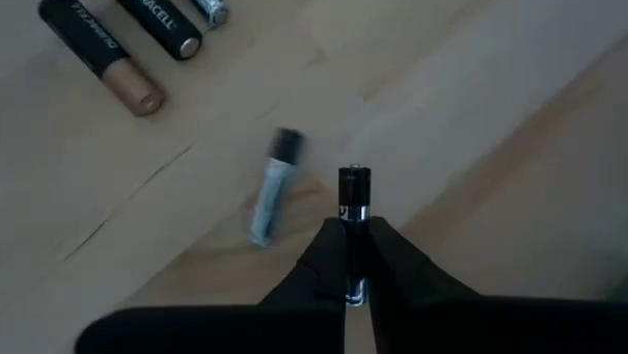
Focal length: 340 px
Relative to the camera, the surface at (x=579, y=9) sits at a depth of 14 cm.
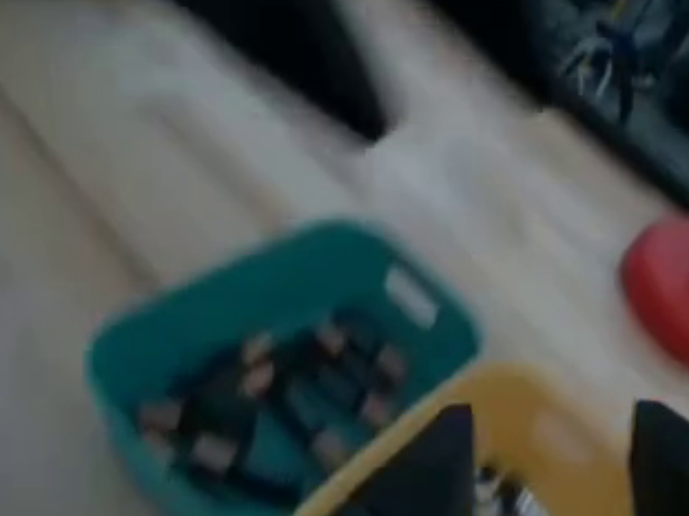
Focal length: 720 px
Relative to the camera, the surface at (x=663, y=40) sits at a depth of 260 cm.
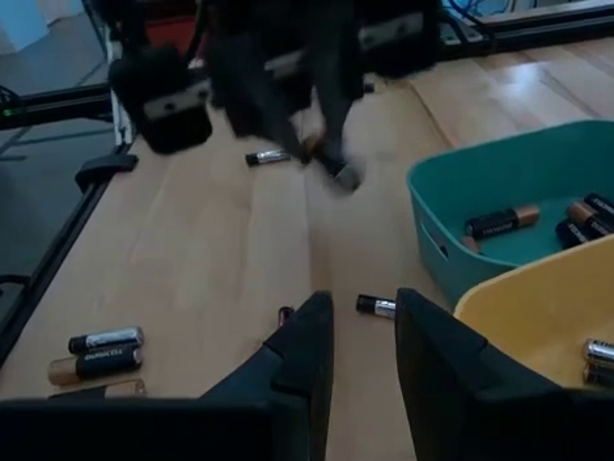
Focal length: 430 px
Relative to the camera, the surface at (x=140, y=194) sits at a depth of 40 cm.
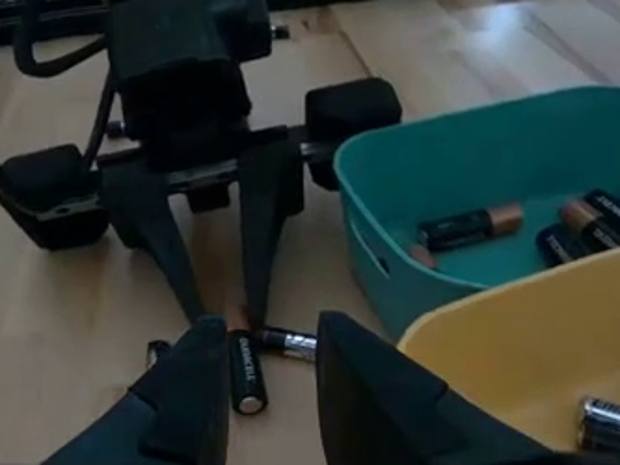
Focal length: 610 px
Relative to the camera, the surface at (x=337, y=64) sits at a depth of 47 cm.
